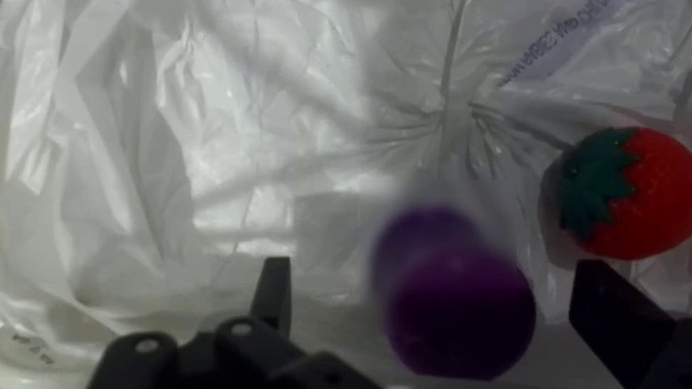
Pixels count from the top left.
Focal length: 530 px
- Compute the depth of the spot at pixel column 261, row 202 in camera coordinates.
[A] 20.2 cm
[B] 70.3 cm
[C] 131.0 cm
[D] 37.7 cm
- [A] 20.2 cm
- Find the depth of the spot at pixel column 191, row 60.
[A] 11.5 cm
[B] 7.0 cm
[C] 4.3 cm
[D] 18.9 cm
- [D] 18.9 cm
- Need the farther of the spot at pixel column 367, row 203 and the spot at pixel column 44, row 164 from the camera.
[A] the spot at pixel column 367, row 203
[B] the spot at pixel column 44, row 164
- [A] the spot at pixel column 367, row 203
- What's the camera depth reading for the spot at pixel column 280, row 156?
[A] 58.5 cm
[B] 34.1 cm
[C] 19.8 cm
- [C] 19.8 cm
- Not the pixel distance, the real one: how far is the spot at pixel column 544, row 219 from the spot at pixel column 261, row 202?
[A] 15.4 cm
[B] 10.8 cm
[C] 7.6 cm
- [B] 10.8 cm
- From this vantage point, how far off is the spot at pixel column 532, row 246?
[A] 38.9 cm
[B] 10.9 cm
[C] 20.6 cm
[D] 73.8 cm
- [C] 20.6 cm
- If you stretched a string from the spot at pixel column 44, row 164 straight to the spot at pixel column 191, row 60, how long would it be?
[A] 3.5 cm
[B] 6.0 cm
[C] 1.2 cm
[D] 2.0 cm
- [B] 6.0 cm
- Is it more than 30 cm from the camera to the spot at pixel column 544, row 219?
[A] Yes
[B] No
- [B] No
